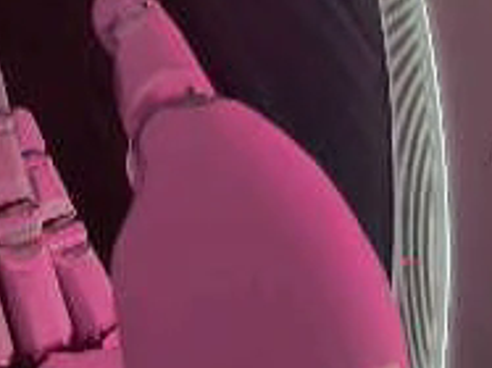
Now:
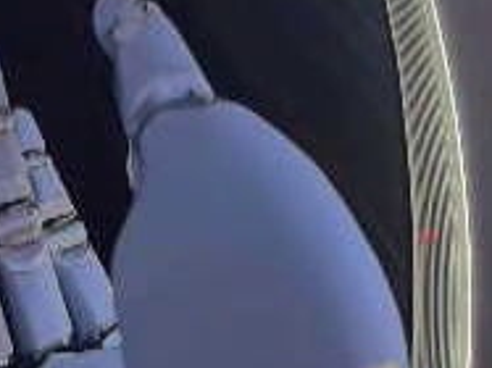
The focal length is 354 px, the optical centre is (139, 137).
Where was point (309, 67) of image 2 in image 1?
[303, 84]
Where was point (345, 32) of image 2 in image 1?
[341, 53]
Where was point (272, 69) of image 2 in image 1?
[266, 83]
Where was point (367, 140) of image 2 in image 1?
[355, 162]
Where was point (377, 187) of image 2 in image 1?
[362, 210]
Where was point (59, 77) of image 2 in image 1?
[53, 69]
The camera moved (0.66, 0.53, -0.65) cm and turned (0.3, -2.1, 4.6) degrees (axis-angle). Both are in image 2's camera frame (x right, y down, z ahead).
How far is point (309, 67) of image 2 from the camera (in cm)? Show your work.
In image 1: (303, 84)
Lens distortion: too large to triangulate
Depth ≈ 86.0 cm
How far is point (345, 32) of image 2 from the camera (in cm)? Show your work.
In image 1: (341, 53)
Lens distortion: too large to triangulate
Depth ≈ 100.2 cm
